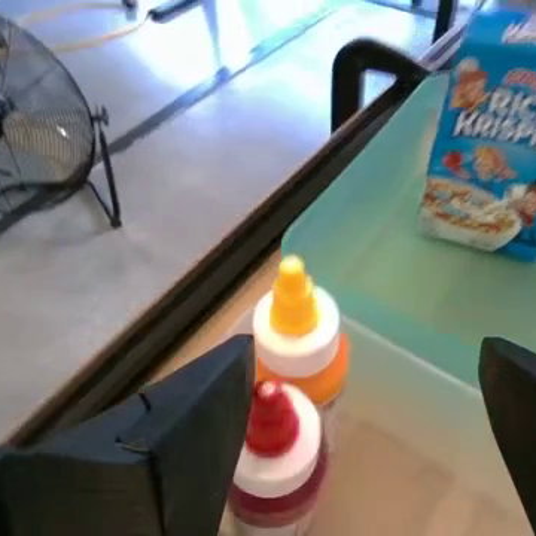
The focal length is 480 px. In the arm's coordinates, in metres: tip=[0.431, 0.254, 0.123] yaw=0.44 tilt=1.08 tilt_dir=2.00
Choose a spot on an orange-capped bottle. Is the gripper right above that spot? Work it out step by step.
Orange-capped bottle: pixel (294, 335)
Spot straight below the gripper: (343, 516)
Offset right in the picture ≈ -0.017 m
Offset up in the picture ≈ 0.022 m
Picture right, in the arm's axes = (cos(yaw), sin(yaw)) = (cos(0.44), sin(0.44)) = (0.905, 0.426)
Picture up, in the arm's axes = (-sin(yaw), cos(yaw)) = (-0.426, 0.905)
Move = offset right · picture right + offset up · picture up = -0.017 · (0.905, 0.426) + 0.022 · (-0.426, 0.905) = (-0.025, 0.013) m
Goal = tip + move = (0.431, 0.254) + (-0.025, 0.013) = (0.406, 0.267) m
Distance to move = √((-0.025)² + 0.013²) = 0.028 m
Lined up (within 0.02 m)? 0.028 ≥ 0.02, so no
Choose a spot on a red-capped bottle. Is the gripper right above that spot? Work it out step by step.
Red-capped bottle: pixel (273, 445)
Spot straight below the gripper: (343, 516)
Offset right in the picture ≈ -0.022 m
Offset up in the picture ≈ -0.007 m, after correcting for the viewing angle (in raw pixels, the point is above the landing spot)
Picture right, in the arm's axes = (cos(yaw), sin(yaw)) = (cos(0.44), sin(0.44)) = (0.905, 0.426)
Picture up, in the arm's axes = (-sin(yaw), cos(yaw)) = (-0.426, 0.905)
Move = offset right · picture right + offset up · picture up = -0.022 · (0.905, 0.426) + (-0.007) · (-0.426, 0.905) = (-0.017, -0.016) m
Goal = tip + move = (0.431, 0.254) + (-0.017, -0.016) = (0.414, 0.238) m
Distance to move = √((-0.017)² + (-0.016)²) = 0.023 m
Lined up (within 0.02 m)? 0.023 ≥ 0.02, so no
